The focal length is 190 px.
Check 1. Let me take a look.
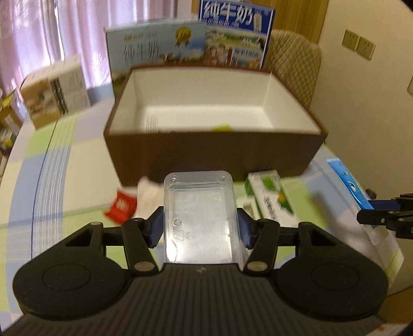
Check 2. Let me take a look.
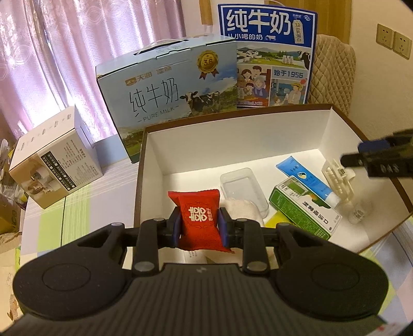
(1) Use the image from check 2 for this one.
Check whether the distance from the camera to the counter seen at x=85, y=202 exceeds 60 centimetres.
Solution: No.
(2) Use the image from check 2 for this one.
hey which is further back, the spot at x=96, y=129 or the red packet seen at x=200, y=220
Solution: spot at x=96, y=129
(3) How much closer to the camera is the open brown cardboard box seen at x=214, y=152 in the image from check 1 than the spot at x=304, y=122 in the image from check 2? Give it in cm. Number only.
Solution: 4.4
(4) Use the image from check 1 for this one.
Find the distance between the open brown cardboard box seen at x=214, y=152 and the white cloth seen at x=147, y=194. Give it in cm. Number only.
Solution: 10.6
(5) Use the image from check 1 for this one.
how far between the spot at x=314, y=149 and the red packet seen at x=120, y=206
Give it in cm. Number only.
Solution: 32.7
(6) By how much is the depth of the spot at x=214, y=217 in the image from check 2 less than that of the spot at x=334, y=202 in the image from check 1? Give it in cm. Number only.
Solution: 18.2
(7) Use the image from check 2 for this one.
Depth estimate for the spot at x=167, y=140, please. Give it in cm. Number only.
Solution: 30.0
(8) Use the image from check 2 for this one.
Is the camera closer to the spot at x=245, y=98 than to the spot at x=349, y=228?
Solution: No.
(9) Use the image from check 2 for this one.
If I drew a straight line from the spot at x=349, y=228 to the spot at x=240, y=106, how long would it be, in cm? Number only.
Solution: 39.2
